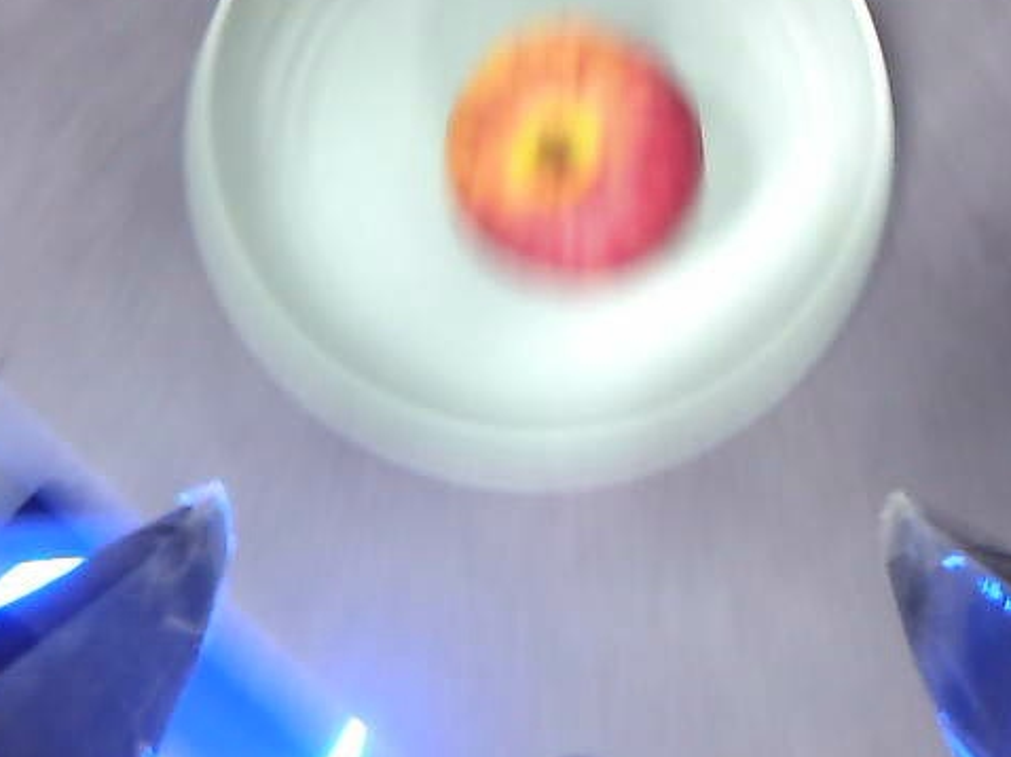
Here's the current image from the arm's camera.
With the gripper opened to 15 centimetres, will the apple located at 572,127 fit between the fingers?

yep

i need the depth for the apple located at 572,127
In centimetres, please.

23.2 centimetres

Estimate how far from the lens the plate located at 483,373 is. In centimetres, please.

29.4 centimetres

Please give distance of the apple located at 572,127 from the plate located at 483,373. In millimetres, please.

92 millimetres

